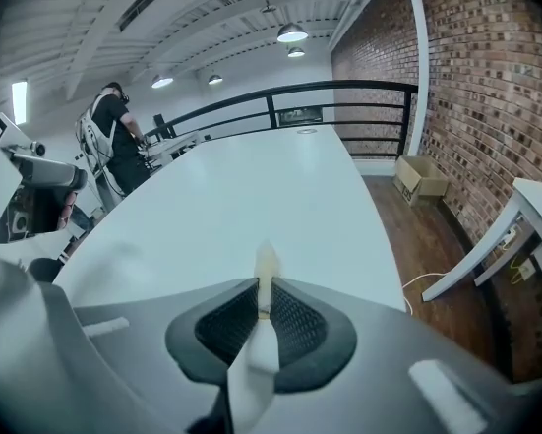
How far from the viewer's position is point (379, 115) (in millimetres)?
1641

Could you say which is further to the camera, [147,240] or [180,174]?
[180,174]

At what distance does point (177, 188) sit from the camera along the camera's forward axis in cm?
29.6

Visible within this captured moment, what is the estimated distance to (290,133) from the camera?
0.443 m

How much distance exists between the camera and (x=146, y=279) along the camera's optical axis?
139mm

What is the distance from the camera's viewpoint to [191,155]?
1.612ft

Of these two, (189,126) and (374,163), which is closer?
(374,163)

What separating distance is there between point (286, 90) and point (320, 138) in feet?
3.730

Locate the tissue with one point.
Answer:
(267, 258)

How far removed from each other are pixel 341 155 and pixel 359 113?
3.237 m

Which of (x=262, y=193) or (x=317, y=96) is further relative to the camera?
(x=317, y=96)

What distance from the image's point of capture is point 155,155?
95.5 cm

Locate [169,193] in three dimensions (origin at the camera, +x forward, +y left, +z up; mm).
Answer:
(287, 225, 50)

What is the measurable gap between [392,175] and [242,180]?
1.732 m

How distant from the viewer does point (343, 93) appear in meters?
2.923

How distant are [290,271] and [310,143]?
332mm

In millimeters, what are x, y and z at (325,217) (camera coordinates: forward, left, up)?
(163, -62, 0)

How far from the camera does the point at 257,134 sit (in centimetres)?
50.9
